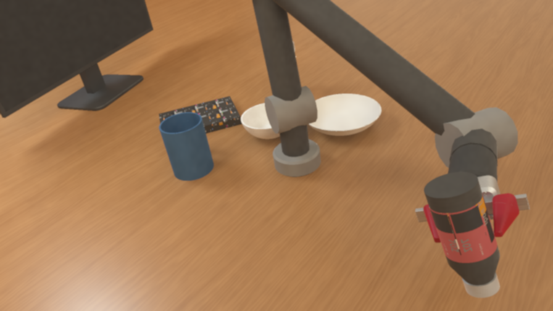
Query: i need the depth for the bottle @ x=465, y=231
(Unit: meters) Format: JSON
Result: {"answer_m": 0.366}
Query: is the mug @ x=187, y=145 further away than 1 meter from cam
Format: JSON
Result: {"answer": false}
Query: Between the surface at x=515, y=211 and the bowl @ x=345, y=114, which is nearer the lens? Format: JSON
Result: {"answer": "surface at x=515, y=211"}
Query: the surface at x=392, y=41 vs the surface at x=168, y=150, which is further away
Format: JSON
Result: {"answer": "surface at x=392, y=41"}
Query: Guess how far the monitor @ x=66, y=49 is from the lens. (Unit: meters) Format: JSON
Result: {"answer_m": 1.150}
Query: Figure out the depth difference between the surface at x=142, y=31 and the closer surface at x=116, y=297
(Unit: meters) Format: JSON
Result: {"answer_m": 0.796}
